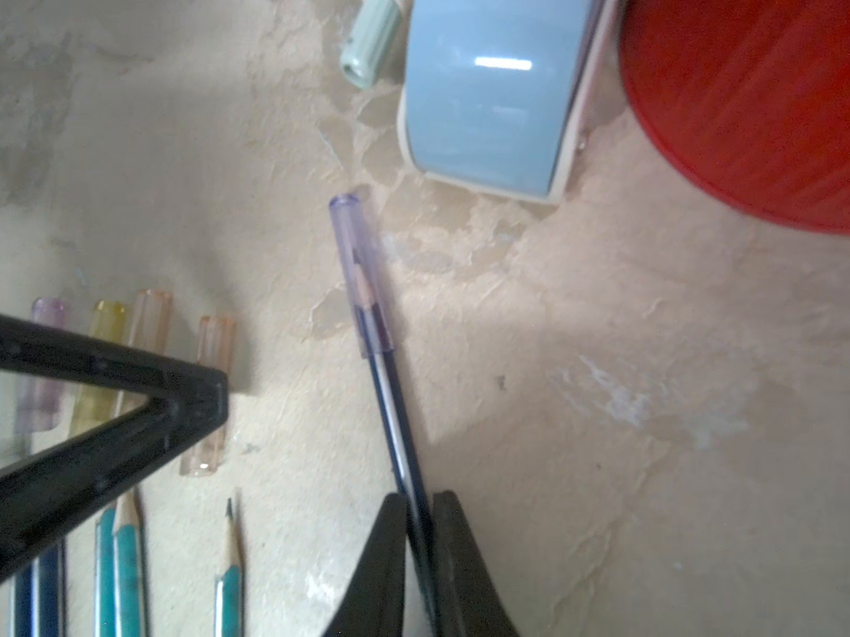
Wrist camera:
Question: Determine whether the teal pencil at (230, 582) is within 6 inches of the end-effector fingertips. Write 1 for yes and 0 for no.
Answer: 1

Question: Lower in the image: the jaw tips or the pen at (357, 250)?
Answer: In the image, the jaw tips appear lower than the pen at (357, 250).

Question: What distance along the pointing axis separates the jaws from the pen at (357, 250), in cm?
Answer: 5.0 centimeters from the fingertips.

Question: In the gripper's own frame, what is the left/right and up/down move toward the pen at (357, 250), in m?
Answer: It's 0.021 meters to the left and 0.054 meters up in the gripper's frame.

